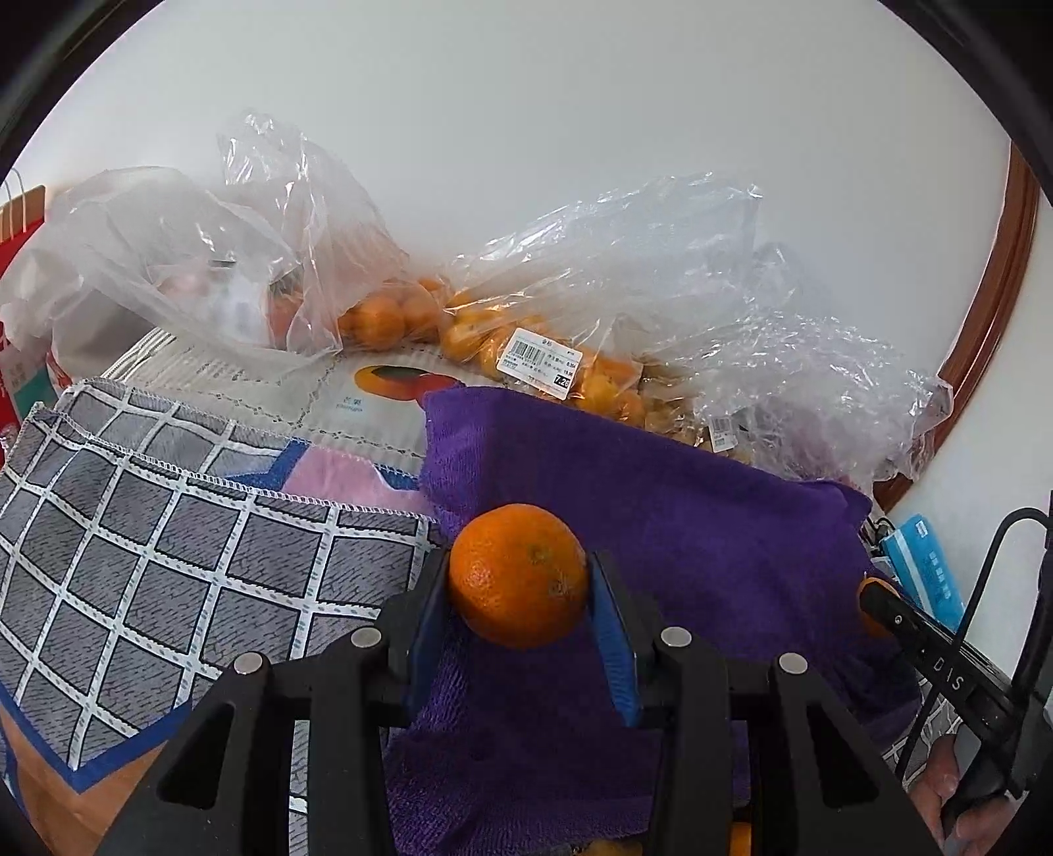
Looking at the big orange near <517, 563>, how wide is it? Answer: ~0.038 m.
From the camera, how far is the big orange near <517, 563>? Answer: ~0.100 m.
Measure the big orange near <517, 563> to the purple towel near <776, 557>, straight line. Answer: ~0.237 m.
